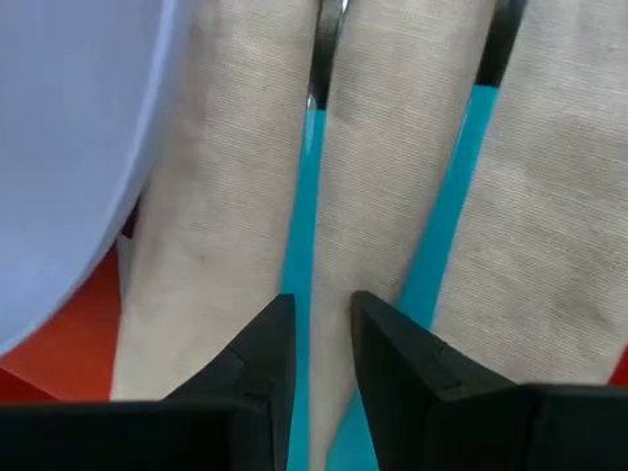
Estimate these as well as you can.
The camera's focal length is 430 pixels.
(1) Is the point at 414,381 nearer to the point the photo was taken from than the tan napkin near 234,196?
Solution: yes
(2) How far away does the point at 408,380 sit from the point where this was shot? Reply in plain English.
Solution: It's roughly 0.067 m from the lens.
(3) What is the depth value of the point at 153,395? Reply in plain English.
Solution: Looks like 0.133 m.
(4) Please tell me the depth of the point at 377,257 as seen from the camera. Reply in plain English.
Solution: Its depth is about 0.106 m.
(5) does the point at 168,342 sit further than 0.07 m away from the lens
Solution: yes
